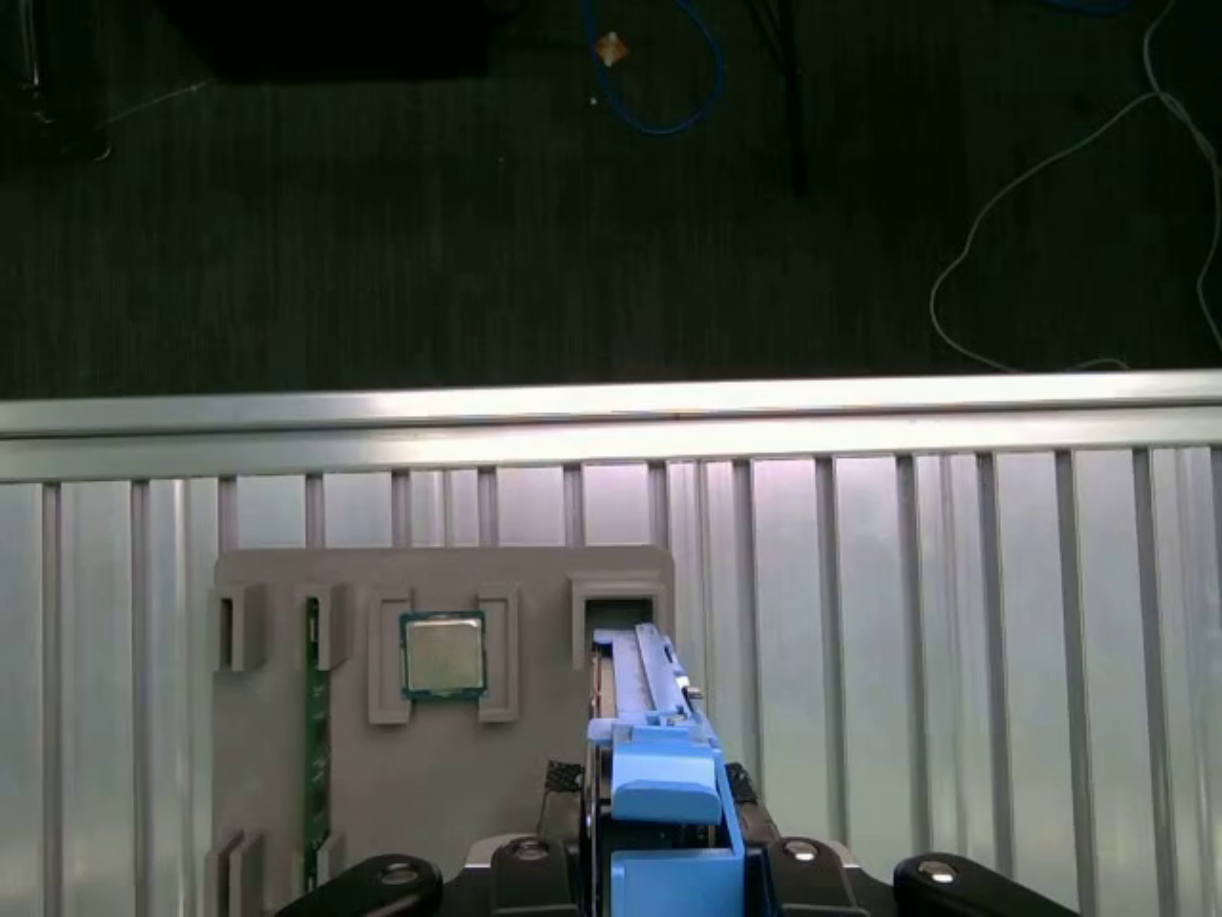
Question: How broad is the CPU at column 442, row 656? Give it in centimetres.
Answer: 3.5 centimetres.

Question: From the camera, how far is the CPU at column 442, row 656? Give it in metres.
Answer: 0.324 metres.

